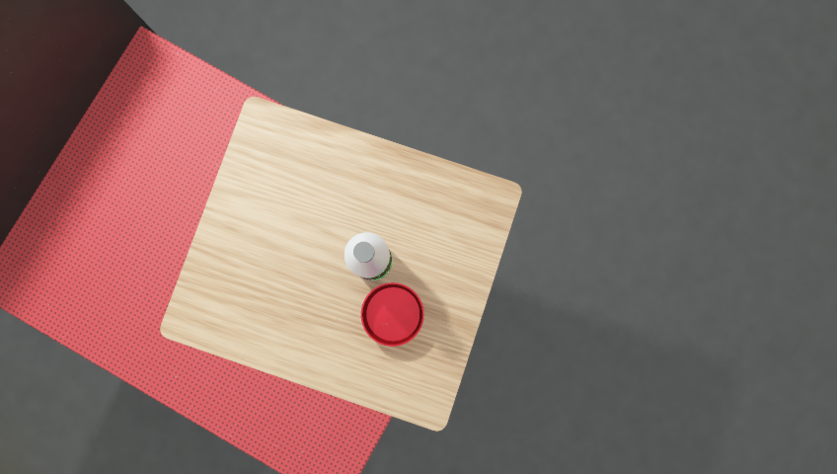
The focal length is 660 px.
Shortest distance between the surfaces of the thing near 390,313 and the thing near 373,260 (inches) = 0.4 in
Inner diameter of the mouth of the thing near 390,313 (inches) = 3.9 in
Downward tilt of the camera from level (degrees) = 84°
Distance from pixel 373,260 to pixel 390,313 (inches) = 7.1 in
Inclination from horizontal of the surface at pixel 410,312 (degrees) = 0°
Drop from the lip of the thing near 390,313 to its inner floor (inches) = 1.2 in
